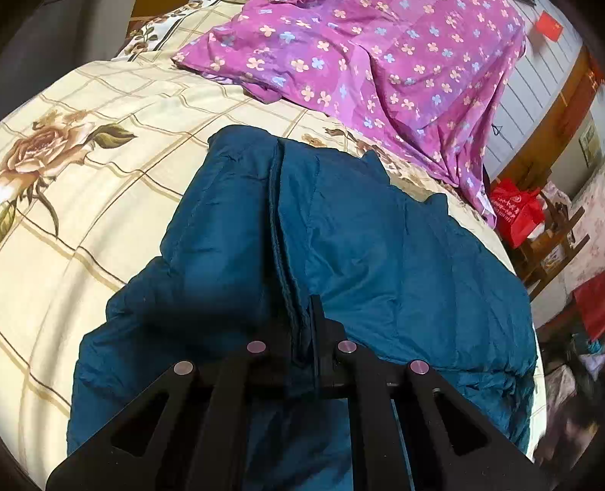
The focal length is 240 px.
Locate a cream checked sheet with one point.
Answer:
(92, 188)

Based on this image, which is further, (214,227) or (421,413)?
(214,227)

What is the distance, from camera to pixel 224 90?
364 mm

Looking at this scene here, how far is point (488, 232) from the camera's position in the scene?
0.618 metres

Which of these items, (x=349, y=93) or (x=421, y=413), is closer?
(x=421, y=413)

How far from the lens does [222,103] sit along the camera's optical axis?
1.120 ft

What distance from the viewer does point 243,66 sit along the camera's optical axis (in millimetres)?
413

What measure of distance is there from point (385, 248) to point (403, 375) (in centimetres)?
11.0

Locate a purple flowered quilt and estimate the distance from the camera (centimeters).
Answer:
(378,66), 59.5 centimeters

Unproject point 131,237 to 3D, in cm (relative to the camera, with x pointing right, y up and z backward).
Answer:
(-13.0, 0.6, -14.4)

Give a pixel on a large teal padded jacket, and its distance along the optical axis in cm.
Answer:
(378,245), 16.0 cm

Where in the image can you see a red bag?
[515,215]

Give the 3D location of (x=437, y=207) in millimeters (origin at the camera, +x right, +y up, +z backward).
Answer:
(217, 61, -331)

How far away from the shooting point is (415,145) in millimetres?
753

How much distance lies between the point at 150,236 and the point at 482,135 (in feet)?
3.510

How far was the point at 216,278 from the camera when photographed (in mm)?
115

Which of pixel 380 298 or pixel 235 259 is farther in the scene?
pixel 380 298

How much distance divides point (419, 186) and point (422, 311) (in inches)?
16.86

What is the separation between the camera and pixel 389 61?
0.579m

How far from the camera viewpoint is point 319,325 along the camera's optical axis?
0.291ft

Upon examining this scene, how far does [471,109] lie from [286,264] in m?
0.984
